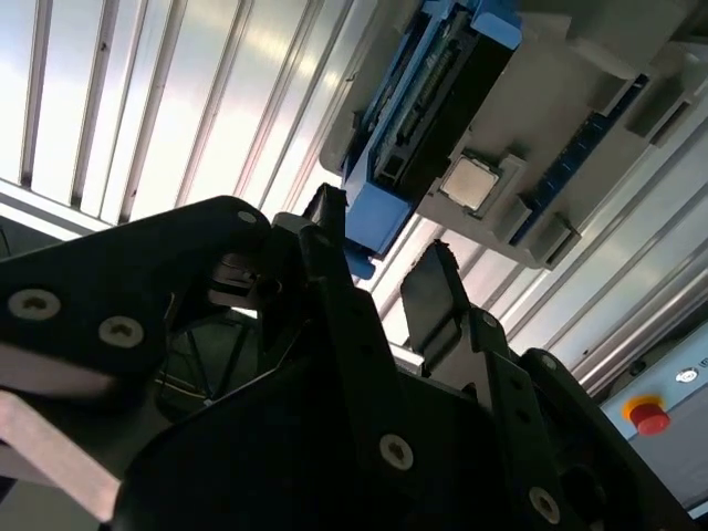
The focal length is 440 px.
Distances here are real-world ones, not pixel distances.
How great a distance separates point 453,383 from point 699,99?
0.323 meters

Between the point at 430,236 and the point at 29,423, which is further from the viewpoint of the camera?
the point at 430,236

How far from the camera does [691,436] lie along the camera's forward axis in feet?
1.423

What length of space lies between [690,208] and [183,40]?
0.400 meters

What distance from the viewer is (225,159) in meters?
0.339

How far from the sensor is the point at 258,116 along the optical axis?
1.052 ft

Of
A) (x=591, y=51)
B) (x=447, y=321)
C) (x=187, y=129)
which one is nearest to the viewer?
(x=447, y=321)

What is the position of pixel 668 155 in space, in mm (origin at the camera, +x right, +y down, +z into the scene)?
(235, -80, 321)

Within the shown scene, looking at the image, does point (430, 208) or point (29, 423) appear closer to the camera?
point (29, 423)

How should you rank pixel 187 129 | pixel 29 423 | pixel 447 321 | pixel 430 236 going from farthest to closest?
pixel 430 236
pixel 187 129
pixel 447 321
pixel 29 423

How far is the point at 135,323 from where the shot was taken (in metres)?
0.068

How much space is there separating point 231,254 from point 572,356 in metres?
0.423

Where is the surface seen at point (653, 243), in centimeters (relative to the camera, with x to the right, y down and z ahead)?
(25.0, -1.6, 36.1)

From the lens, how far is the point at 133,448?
0.061 m

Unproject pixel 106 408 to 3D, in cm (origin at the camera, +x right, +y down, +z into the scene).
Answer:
(-3.5, 2.1, 6.3)

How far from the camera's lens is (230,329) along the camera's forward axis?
1478 millimetres

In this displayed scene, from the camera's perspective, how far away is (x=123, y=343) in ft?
0.211

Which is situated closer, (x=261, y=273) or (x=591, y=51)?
(x=261, y=273)

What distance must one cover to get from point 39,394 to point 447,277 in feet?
0.342

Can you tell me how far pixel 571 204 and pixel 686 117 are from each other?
8.8 centimetres

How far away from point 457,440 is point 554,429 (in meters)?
0.038

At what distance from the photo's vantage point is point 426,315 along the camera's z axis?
134mm

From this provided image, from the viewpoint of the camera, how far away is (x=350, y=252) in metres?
0.189
